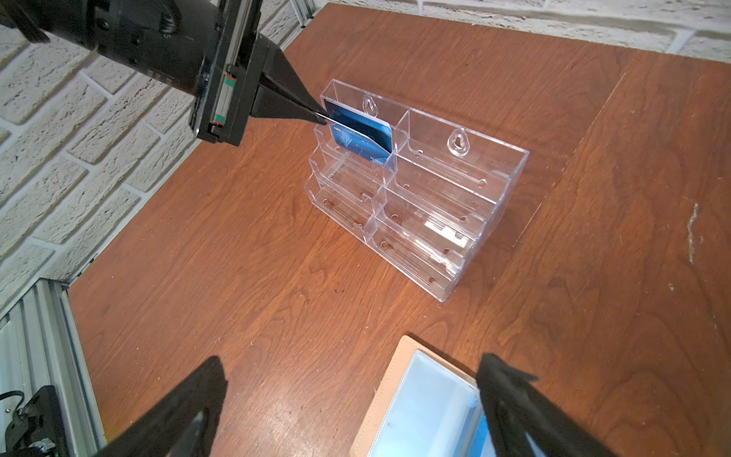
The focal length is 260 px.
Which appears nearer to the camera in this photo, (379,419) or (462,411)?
(462,411)

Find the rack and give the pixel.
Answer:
(443, 206)

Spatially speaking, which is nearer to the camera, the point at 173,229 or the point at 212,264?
the point at 212,264

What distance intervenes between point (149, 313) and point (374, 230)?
33.4 centimetres

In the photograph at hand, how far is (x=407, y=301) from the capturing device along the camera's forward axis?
255mm

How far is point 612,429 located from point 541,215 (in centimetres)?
15.7

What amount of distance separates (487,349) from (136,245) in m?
0.519

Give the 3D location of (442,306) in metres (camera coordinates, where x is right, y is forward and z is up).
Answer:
(0.085, 0.243, -0.073)

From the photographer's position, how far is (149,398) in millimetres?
306

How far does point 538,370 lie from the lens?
8.03 inches

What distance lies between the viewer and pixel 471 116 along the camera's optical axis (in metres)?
0.314

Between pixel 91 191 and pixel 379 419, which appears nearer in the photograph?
pixel 379 419

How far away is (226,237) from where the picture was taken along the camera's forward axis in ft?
1.210

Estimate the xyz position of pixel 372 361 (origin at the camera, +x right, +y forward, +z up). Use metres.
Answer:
(0.019, 0.244, -0.122)

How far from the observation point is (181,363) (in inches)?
12.26

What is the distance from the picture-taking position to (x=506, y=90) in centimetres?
31.3

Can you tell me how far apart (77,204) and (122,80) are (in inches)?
8.56

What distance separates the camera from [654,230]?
0.215m
